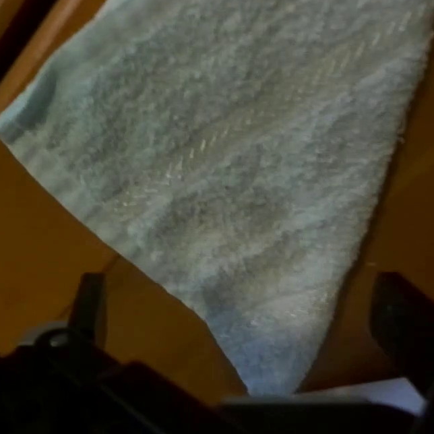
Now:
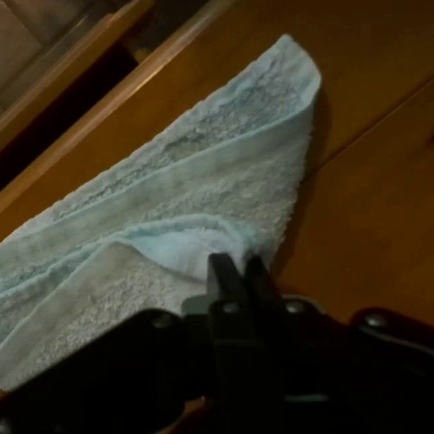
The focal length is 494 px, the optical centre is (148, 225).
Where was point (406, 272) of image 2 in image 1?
out of view
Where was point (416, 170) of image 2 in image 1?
out of view
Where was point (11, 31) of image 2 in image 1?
out of view
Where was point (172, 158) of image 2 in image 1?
out of view
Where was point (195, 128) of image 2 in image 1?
out of view
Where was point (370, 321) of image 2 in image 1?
on the gripper
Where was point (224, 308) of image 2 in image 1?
on the gripper
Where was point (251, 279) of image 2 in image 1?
on the gripper
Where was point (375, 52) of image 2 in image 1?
out of view
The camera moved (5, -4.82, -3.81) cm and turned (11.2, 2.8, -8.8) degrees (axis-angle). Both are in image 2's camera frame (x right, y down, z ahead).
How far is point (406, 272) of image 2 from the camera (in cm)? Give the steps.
Same point in image 1: out of view, so can't triangulate
Depth by eye ≈ 24.8 cm
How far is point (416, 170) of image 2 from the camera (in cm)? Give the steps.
Same point in image 1: out of view, so can't triangulate
Depth by eye ≈ 23.3 cm
